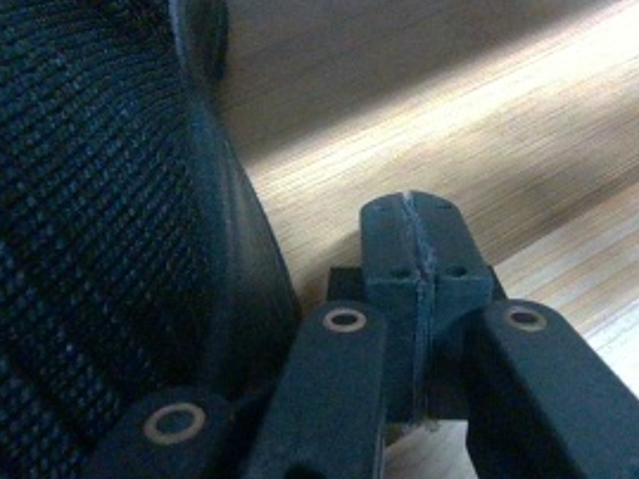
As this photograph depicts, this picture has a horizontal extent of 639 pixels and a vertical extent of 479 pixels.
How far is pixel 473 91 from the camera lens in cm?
14.4

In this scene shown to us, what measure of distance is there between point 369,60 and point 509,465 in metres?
0.13

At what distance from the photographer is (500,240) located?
118 mm

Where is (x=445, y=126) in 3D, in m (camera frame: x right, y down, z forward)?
(0.035, -0.031, 0.138)

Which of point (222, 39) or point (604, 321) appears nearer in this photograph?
point (604, 321)

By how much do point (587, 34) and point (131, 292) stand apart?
0.15m

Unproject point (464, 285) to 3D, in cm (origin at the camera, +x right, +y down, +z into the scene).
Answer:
(2.1, 0.7, 7.3)

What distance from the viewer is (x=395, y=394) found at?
0.265 feet

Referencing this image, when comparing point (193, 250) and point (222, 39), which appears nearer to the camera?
point (193, 250)

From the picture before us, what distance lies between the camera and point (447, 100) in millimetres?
144

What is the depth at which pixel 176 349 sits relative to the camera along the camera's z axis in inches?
3.08

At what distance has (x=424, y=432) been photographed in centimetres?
9.9

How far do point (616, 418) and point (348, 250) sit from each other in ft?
0.25

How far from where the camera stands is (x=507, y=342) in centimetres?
6.4

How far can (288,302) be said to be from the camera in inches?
3.89

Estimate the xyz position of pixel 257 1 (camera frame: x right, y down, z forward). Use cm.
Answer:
(-2.1, -8.4, 17.9)

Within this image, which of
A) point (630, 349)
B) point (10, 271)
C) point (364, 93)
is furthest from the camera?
point (364, 93)

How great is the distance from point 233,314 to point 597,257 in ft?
0.26

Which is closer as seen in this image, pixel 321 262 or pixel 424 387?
pixel 424 387

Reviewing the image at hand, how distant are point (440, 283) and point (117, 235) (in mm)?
51

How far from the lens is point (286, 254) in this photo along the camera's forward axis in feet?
0.40

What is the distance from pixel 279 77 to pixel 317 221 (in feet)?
0.18

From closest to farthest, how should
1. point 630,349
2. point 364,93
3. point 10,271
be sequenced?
point 10,271
point 630,349
point 364,93
